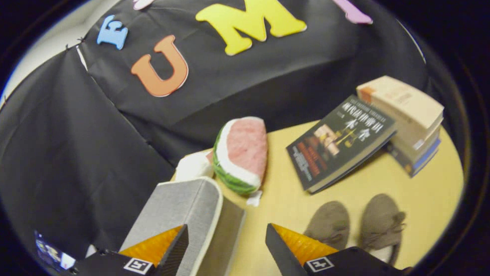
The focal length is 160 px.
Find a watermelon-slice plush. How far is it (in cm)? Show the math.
Position in the image: (239, 158)
Edge pixels: (213, 155), (266, 155)
Span in the image = 266 - 213 = 53 px
Physical span ≈ 14.2 cm
Depth = focal length * physical span / span in the image = 160 * 14.2 / 53 = 42.9 cm
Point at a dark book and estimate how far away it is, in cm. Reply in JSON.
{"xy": [354, 130], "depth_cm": 27.8}
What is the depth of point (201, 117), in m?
0.74
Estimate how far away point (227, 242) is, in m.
0.29
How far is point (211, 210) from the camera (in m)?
0.27
